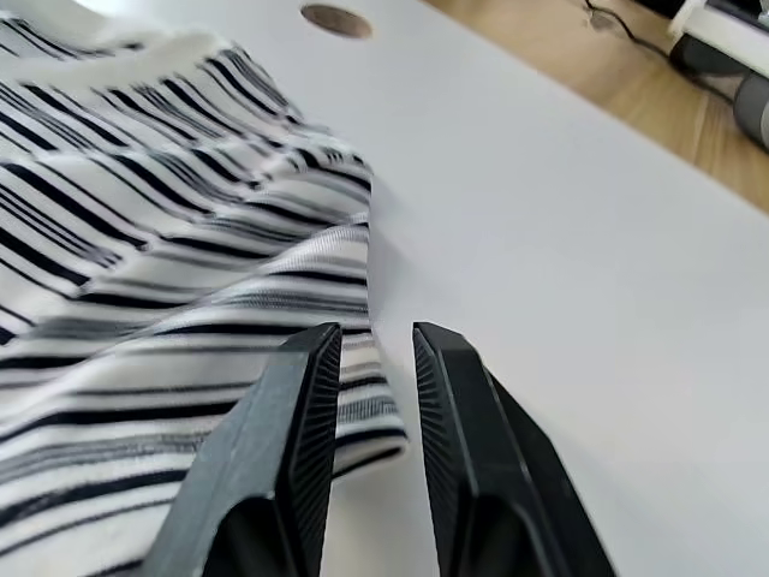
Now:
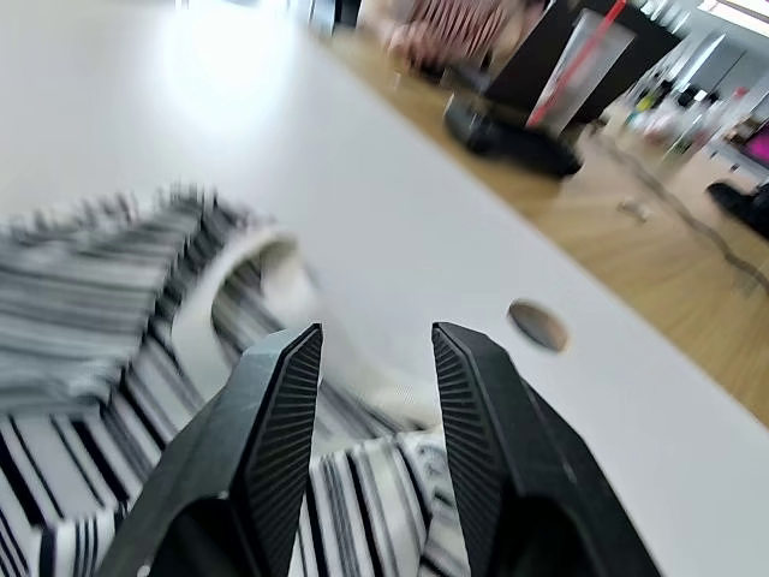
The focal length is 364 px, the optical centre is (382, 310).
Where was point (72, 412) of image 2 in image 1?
out of view
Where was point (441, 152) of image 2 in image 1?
out of view
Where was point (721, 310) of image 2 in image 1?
[566, 32]
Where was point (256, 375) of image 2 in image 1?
on the gripper
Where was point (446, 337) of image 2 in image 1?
on the gripper
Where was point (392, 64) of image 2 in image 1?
out of view
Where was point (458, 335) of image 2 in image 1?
on the gripper
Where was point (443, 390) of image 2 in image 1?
on the gripper
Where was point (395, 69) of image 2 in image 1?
out of view
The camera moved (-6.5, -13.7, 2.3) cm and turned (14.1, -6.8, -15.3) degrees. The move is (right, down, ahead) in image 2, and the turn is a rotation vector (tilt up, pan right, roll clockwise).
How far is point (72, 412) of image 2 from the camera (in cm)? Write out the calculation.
Match in image 1: out of view, so can't triangulate
Depth ≈ 12.2 cm
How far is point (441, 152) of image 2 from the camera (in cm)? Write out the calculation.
Match in image 1: out of view, so can't triangulate
Depth ≈ 43.5 cm
